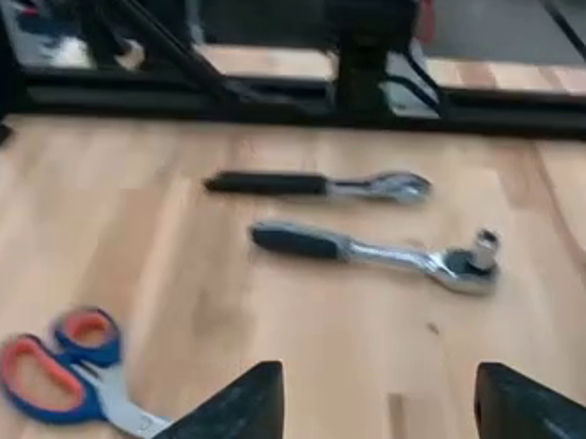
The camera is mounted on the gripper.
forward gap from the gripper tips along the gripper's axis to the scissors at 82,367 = 230 millimeters
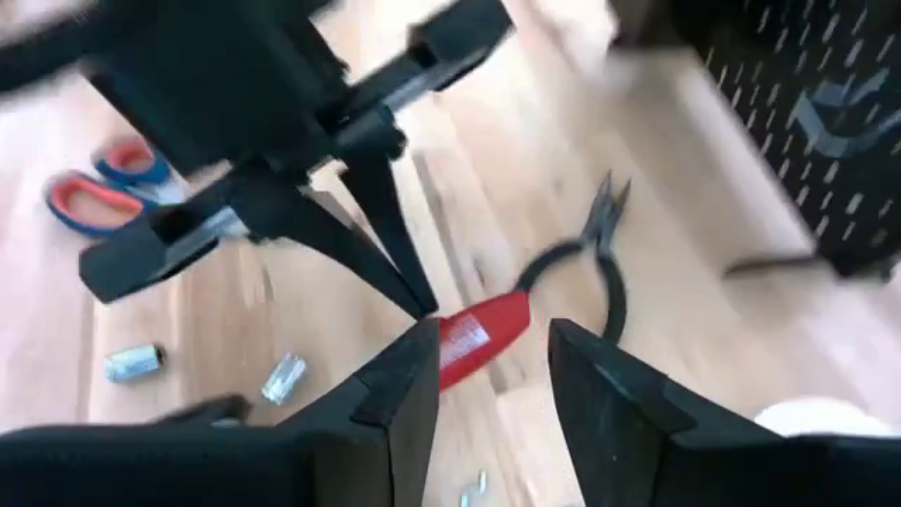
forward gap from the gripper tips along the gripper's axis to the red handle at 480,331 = 62 millimeters
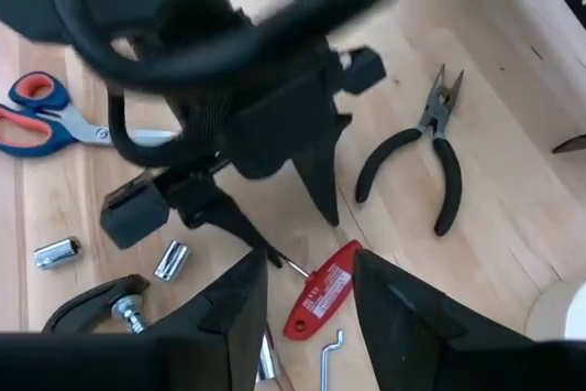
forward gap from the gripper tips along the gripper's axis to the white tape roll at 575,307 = 65 millimeters
